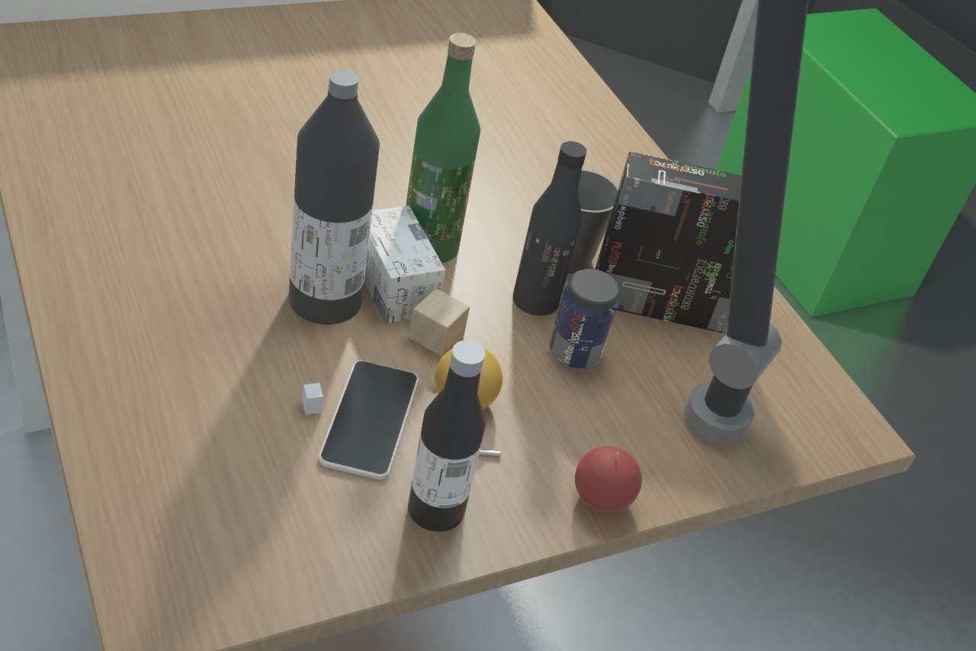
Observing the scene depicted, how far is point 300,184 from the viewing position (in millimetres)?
1269

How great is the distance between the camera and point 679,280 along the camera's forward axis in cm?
143.9

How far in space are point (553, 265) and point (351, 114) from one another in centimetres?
32.1

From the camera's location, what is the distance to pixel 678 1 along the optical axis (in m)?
3.603

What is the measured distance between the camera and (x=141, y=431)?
1230mm

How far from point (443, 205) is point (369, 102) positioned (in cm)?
37.5

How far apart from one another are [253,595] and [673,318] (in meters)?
0.644

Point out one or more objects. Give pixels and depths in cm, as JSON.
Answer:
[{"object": "jar", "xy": [585, 319], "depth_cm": 133.8}, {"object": "bottle", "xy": [449, 444], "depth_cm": 110.4}]

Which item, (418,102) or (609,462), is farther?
(418,102)

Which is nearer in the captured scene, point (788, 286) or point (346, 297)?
point (346, 297)

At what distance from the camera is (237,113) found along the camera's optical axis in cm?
166.3

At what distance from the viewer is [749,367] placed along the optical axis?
1.257 metres

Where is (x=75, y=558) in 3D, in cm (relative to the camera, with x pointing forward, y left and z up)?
(214.0, 75.1, -42.4)

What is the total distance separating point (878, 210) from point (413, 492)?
190.8 cm

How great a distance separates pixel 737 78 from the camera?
3.527 metres

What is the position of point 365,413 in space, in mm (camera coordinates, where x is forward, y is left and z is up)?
(1285, 134, -96)

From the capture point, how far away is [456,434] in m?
1.098
